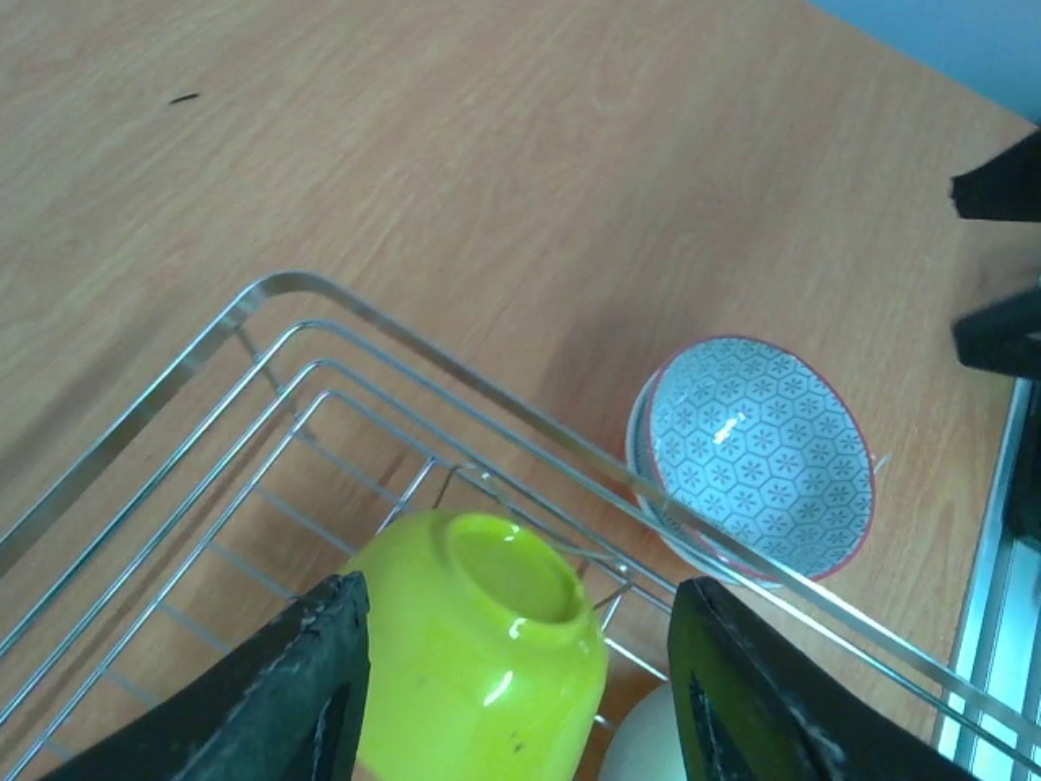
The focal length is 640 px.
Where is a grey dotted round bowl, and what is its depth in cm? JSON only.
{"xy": [742, 431], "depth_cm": 33.5}
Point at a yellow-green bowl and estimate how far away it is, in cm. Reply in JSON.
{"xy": [485, 641], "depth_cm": 19.2}
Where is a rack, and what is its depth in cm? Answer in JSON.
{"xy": [337, 423], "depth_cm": 33.3}
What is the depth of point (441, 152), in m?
0.407
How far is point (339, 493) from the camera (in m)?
0.320
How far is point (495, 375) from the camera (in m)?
0.358
